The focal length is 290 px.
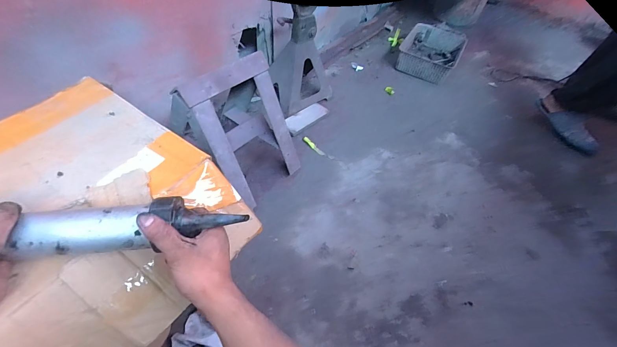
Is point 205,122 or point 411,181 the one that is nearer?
point 205,122

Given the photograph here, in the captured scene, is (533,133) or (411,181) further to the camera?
(533,133)

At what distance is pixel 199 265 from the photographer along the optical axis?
320 millimetres

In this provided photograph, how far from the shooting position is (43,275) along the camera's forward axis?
0.34m

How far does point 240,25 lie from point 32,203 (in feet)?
2.53

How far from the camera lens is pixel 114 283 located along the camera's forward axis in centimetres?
36.6

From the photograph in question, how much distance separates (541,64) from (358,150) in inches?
40.43

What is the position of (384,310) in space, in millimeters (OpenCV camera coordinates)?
(175, 315, 674)

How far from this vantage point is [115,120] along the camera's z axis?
0.50 meters

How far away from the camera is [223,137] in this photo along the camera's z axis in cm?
70.7

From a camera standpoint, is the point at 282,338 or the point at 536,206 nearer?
the point at 282,338

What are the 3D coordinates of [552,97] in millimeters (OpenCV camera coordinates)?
(901, -281, 1084)

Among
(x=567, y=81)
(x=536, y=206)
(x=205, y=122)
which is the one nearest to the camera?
(x=205, y=122)

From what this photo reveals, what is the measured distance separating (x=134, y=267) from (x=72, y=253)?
0.07 m

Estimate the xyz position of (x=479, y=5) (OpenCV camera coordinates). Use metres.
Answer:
(0.891, -0.877, 1.531)

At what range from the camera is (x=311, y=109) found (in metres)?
1.11

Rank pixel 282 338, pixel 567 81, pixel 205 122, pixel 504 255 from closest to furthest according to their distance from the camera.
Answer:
pixel 282 338
pixel 205 122
pixel 504 255
pixel 567 81

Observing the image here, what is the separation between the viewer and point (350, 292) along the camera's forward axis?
69.3 centimetres

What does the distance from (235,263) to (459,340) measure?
1.755ft

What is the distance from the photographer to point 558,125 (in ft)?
3.34

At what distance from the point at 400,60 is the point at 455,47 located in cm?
30.5

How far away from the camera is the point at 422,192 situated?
2.931 ft

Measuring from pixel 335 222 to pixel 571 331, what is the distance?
679 mm
